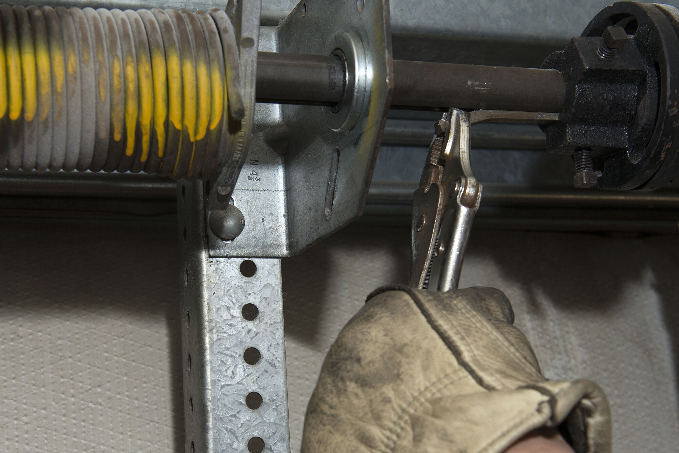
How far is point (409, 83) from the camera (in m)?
1.067
